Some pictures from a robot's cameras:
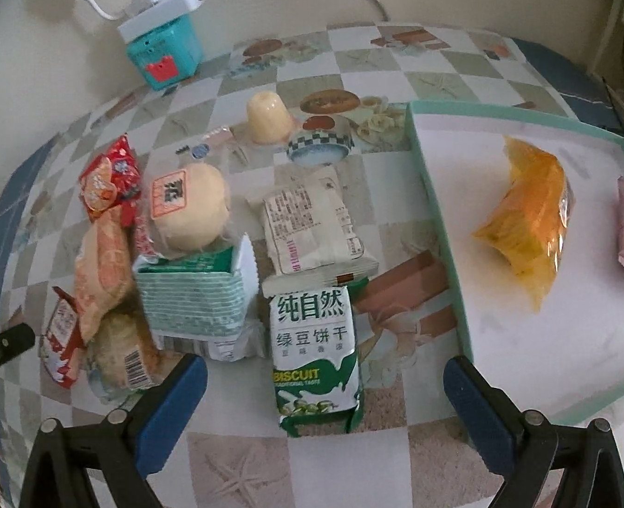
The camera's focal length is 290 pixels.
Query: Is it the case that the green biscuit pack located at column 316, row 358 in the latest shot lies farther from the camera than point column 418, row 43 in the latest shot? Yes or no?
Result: no
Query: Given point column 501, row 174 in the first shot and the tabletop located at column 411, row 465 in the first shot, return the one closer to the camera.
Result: Should be the tabletop located at column 411, row 465 in the first shot.
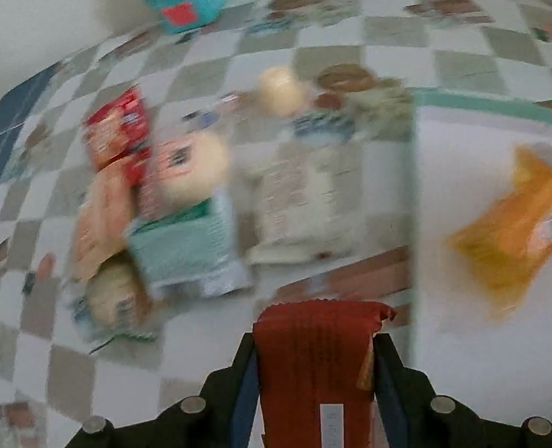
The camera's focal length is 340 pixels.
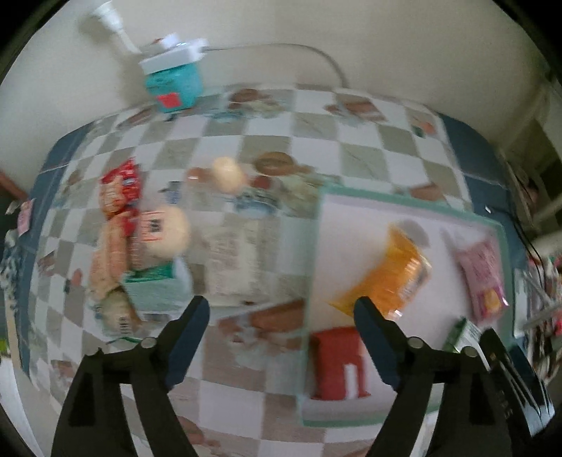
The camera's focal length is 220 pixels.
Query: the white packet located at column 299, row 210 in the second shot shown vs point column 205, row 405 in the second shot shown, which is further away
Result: The white packet located at column 299, row 210 in the second shot shown, by depth.
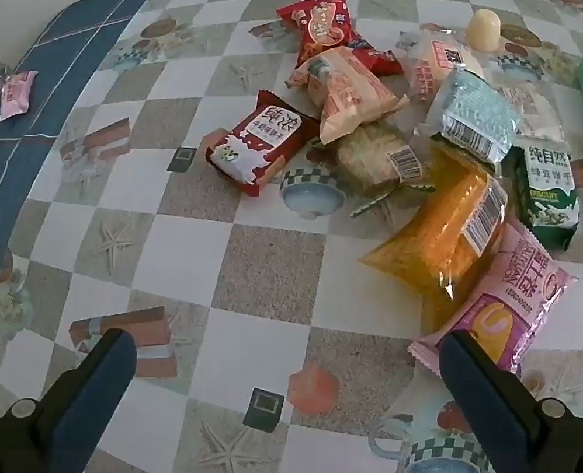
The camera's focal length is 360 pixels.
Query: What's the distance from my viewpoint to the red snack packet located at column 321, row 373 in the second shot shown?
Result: 99 mm or so.
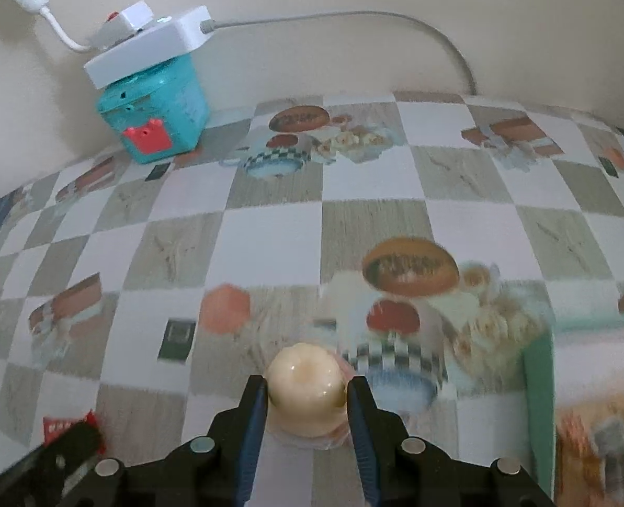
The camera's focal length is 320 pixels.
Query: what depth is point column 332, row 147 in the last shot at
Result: Approximately 241 mm.
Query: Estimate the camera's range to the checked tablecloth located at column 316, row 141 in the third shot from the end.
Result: About 266 mm.
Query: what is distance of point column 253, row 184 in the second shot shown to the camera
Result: Its depth is about 248 mm.
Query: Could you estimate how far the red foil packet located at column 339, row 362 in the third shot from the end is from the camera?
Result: 153 mm from the camera.
